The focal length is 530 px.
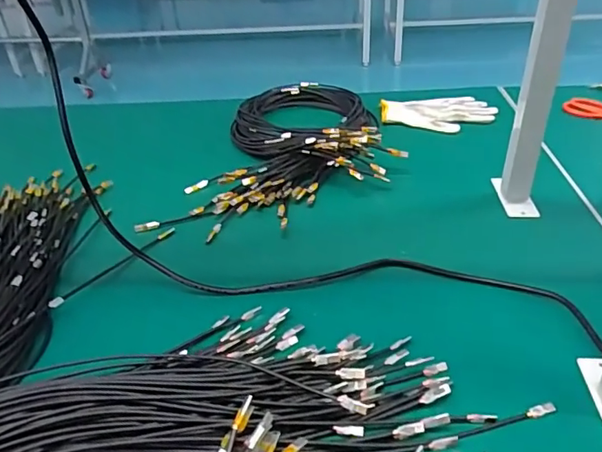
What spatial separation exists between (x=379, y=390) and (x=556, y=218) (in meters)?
0.368

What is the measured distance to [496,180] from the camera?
0.745 m

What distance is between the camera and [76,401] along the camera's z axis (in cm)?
45.8

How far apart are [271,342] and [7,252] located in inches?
14.58

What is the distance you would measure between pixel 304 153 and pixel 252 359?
0.384 m

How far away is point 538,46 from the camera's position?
0.601m

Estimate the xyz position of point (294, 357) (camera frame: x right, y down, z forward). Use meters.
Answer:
(-0.006, 0.122, 0.487)

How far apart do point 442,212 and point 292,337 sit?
306 mm

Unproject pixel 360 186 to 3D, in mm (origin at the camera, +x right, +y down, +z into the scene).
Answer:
(85, -57, 752)

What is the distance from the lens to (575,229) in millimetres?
655

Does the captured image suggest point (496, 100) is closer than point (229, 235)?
No

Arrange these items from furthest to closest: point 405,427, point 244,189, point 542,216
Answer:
point 244,189 → point 542,216 → point 405,427

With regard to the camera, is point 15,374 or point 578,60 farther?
point 578,60

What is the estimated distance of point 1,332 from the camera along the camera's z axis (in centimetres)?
52.5

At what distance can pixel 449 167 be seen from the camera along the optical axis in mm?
769

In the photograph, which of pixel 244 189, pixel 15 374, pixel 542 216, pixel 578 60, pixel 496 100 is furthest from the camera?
pixel 578 60

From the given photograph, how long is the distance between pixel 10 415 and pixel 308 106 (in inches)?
28.79

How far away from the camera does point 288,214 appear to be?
2.363 ft

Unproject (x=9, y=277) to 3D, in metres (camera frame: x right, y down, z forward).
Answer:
(-0.334, 0.059, 0.604)

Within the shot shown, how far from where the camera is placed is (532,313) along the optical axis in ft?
1.738

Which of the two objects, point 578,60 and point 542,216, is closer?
point 542,216

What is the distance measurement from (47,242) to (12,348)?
19.7 cm

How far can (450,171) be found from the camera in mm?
763
